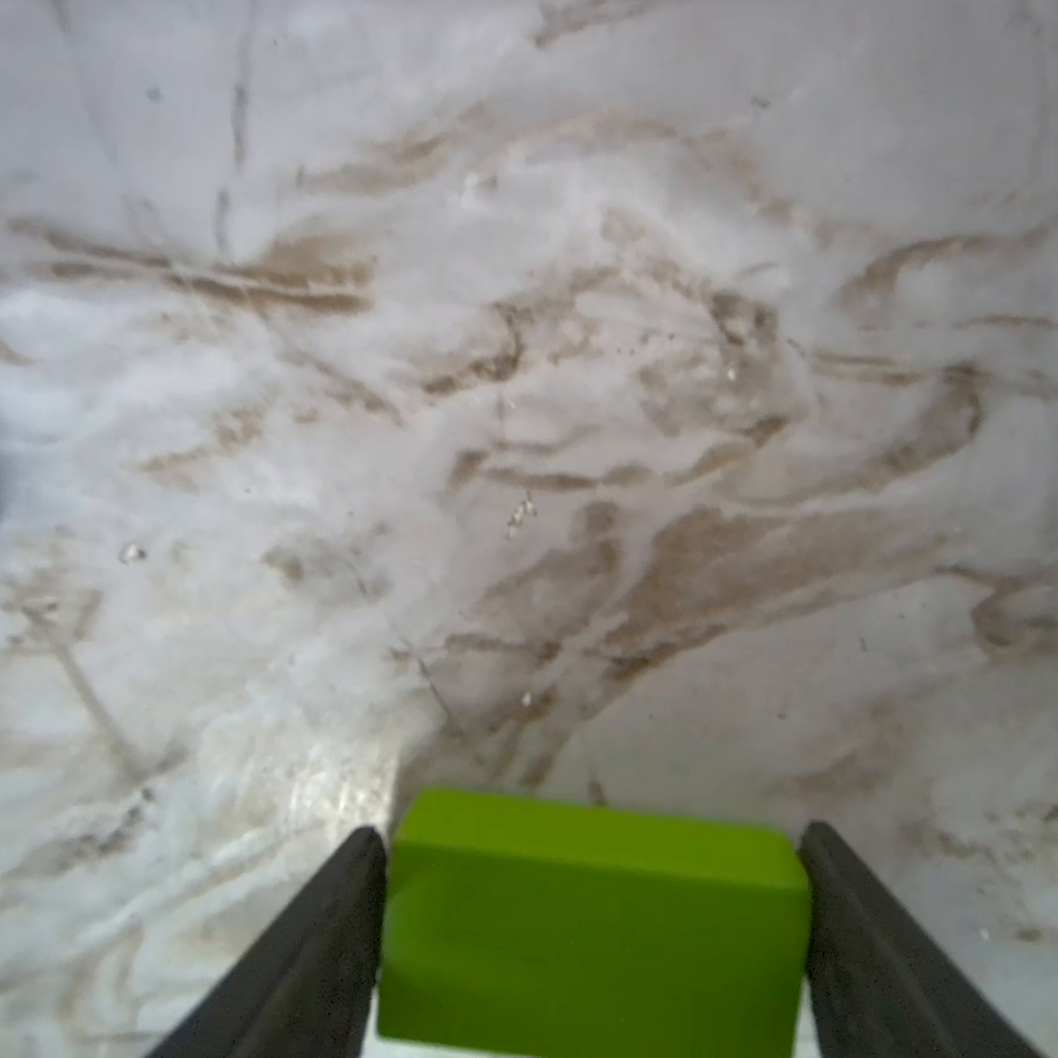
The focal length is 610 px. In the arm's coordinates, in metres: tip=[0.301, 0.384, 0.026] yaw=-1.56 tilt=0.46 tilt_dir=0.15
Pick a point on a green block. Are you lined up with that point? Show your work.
Green block: pixel (584, 932)
Spot straight below the gripper: (586, 857)
Gap right in the picture ≈ 0.001 m
Gap up in the picture ≈ -0.003 m
Picture right, in the arm's axes = (cos(yaw), sin(yaw)) = (cos(-1.56), sin(-1.56)) = (0.011, -1.000)
Picture up, in the arm's axes = (-sin(yaw), cos(yaw)) = (1.000, 0.011)
Move = gap right × picture right + gap up × picture up = 0.001 × (0.011, -1.000) + (-0.003) × (1.000, 0.011) = (-0.003, -0.001) m
Goal = tip + move = (0.301, 0.384) + (-0.003, -0.001) = (0.298, 0.383) m
Distance to move = √((-0.003)² + (-0.001)²) = 0.003 m
Lined up (within 0.02 m)? 0.003 < 0.02, so yes
